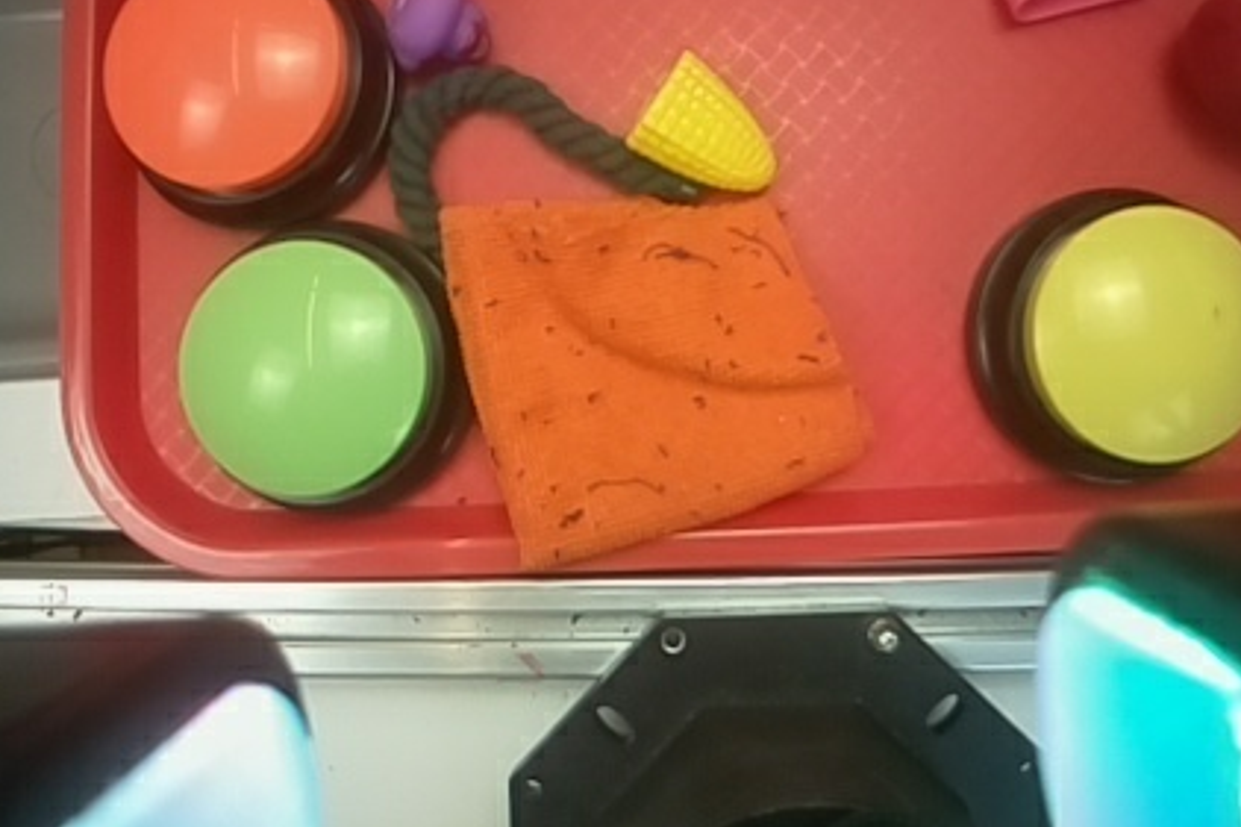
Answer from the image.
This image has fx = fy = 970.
- In this image, is the cloth narrower than 63 millimetres?
- No
- From this photo, how wide is the corn? (in mm)
- 28 millimetres
- If you measured straight from the cloth at (x=648, y=369) to the corn at (x=701, y=125) with a ruler, what would you get? (in mm)
- 70 millimetres
- Give me the depth of the corn. (in mm)
- 272 millimetres
- How far back from the lens is the cloth? (in mm)
- 271 millimetres
